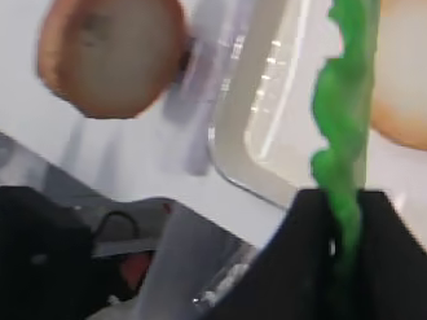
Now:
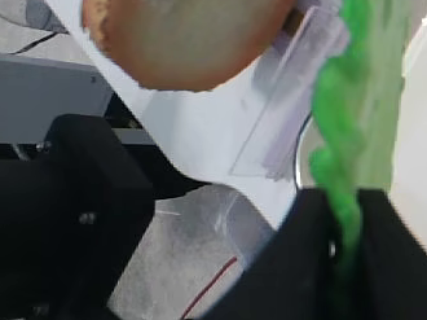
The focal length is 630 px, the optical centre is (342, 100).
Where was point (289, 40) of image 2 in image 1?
[184, 74]
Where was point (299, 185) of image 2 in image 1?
[214, 160]
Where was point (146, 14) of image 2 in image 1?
[84, 59]
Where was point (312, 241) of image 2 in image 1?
on the gripper
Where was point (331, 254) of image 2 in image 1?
on the gripper
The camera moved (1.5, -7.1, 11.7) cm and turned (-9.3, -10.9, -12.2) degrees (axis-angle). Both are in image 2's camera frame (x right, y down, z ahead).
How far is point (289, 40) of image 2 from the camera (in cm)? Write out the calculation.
Same point in image 1: (184, 74)
Lens distortion: small
Corrected for the turn = (184, 74) rotated by (9.3, 10.9, 12.2) degrees = (324, -48)
Disparity in y = -48 - 40 = -88 px
Pixels from centre = -48 - 100 = -148 px
Depth = (focal length * move down - pixels from centre * move ahead) / disparity = (630 * (-7.1) - (-148) * 11.7) / (-88) = (-4473 - (-1731.6)) / (-88) = -2741.4 / (-88) = 31.2 cm
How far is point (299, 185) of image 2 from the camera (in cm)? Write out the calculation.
Same point in image 1: (214, 160)
Lens distortion: small
Corrected for the turn = (214, 160) rotated by (9.3, 10.9, 12.2) degrees = (336, 43)
Disparity in y = 43 - 185 = -142 px
Pixels from centre = 43 - 100 = -57 px
Depth = (focal length * move down - pixels from centre * move ahead) / disparity = (630 * (-7.1) - (-57) * 11.7) / (-142) = (-4473 - (-666.9)) / (-142) = -3806.1 / (-142) = 26.8 cm
